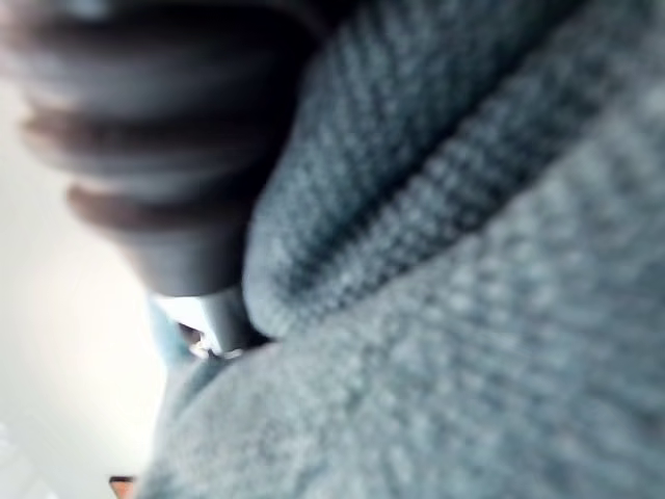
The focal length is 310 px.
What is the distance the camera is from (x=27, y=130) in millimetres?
64

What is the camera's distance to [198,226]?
6.8 cm

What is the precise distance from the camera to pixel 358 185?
61mm

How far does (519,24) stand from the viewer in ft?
0.147

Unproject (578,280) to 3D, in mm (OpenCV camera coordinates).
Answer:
(37, 3, 45)

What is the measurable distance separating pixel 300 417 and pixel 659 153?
73mm

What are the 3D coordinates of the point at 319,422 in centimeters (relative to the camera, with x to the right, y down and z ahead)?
(-0.1, 3.4, 6.6)

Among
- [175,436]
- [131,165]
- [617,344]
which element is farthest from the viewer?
[175,436]

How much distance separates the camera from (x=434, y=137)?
0.179 feet

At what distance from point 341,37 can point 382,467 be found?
0.278ft

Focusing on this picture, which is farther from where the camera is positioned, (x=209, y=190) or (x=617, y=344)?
(x=209, y=190)

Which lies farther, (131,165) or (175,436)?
(175,436)

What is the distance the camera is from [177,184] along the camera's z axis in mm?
65

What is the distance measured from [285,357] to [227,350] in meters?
0.024

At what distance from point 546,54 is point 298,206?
46 millimetres

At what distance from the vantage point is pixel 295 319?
75 mm

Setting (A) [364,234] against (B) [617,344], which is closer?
(B) [617,344]

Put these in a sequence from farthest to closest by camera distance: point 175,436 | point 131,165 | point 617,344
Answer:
1. point 175,436
2. point 131,165
3. point 617,344

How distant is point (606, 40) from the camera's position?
40 mm

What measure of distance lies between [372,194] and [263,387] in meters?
0.054

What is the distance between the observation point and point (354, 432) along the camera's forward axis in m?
0.062

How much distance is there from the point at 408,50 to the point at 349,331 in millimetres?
52

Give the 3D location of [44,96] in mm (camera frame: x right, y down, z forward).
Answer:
(-52, -31, 57)
